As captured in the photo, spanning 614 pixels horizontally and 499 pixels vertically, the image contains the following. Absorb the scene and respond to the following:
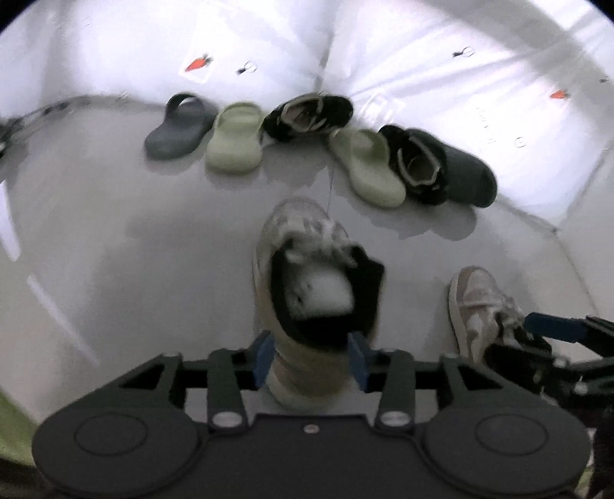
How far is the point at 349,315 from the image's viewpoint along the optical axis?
21.2 centimetres

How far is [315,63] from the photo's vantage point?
1.712ft

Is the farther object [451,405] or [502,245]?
[502,245]

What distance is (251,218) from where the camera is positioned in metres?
0.380

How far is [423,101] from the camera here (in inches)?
22.11

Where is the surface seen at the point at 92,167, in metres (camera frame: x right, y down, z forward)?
(-0.401, -0.180, 0.380)

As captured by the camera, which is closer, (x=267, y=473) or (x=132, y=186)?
(x=267, y=473)

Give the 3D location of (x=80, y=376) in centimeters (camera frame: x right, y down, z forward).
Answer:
(-21.8, 10.3, 18.6)

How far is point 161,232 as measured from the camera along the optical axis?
0.326m

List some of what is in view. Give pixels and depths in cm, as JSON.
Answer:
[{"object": "sheet", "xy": [422, 57], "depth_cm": 47.9}, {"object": "floor", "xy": [115, 249], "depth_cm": 28.9}]

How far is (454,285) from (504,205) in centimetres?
54.5

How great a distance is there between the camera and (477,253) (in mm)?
473

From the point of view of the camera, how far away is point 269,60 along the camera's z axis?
519mm

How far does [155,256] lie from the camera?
0.299 meters

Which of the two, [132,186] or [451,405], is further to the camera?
[132,186]

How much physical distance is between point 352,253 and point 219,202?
238 millimetres

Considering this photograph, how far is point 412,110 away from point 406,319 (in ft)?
1.719

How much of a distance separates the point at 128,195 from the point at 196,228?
0.137m
